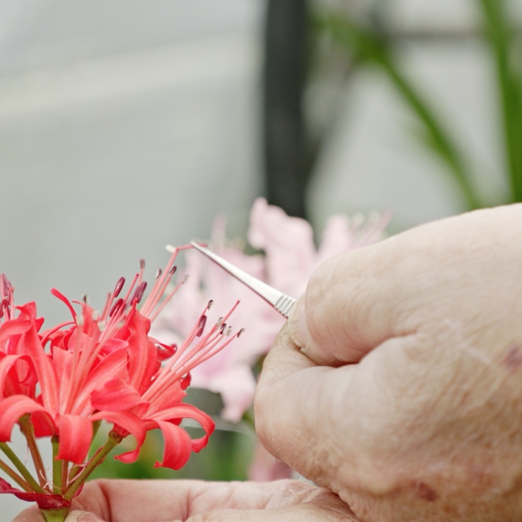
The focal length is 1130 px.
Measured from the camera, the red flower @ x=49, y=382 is 28.5 cm away.
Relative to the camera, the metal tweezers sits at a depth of 32.0 cm.
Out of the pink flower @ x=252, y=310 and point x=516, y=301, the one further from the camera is the pink flower @ x=252, y=310.
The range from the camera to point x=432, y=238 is 25.9 cm.
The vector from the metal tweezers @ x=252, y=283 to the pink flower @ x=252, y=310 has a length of 7.4 cm.
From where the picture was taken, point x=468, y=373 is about 25.4 cm away.
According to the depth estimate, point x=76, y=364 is 28.6 cm from the camera.
